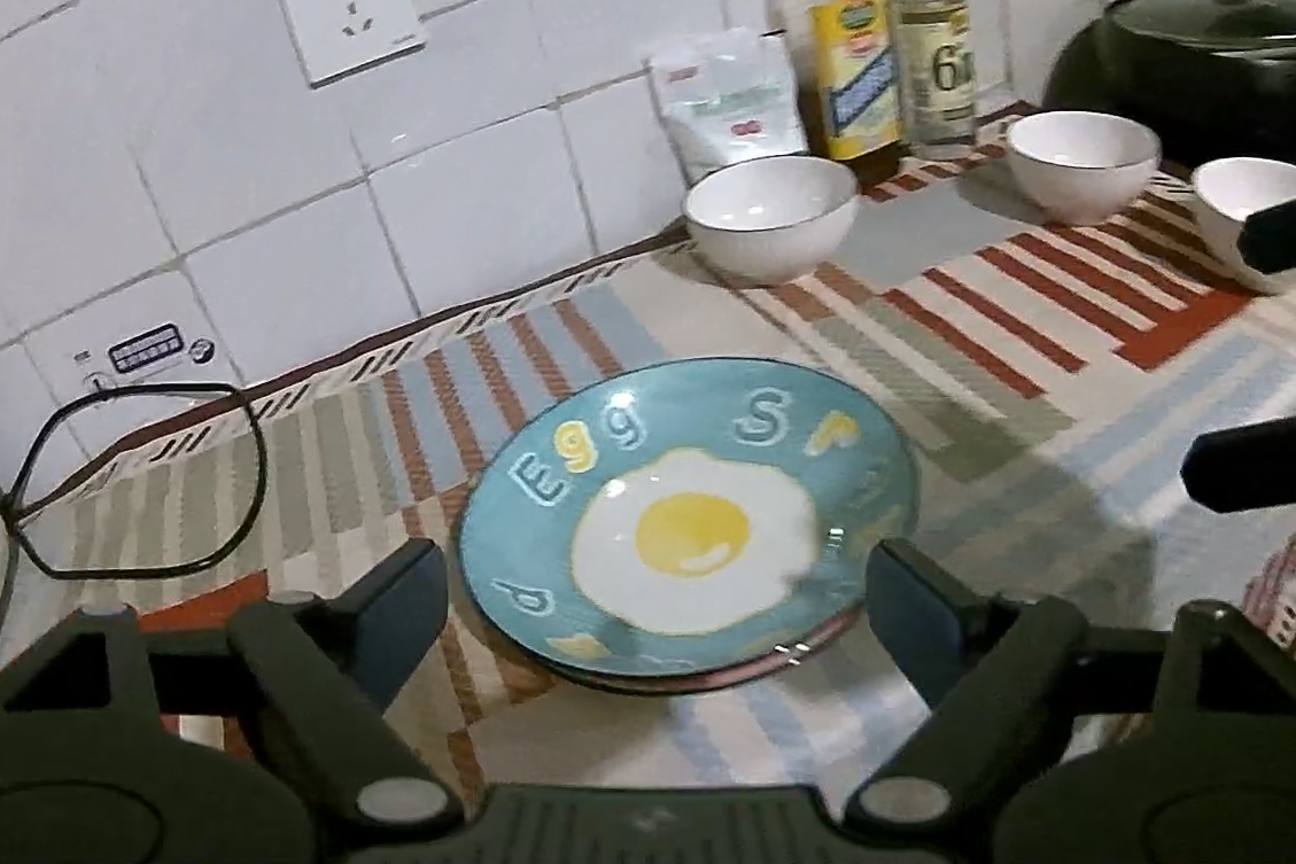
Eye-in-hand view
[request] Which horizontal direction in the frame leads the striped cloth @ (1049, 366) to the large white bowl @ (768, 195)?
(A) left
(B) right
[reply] (A)
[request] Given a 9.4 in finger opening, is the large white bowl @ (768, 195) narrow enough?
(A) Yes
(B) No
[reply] (A)
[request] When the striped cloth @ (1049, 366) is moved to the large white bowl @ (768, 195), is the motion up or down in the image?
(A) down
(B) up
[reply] (B)
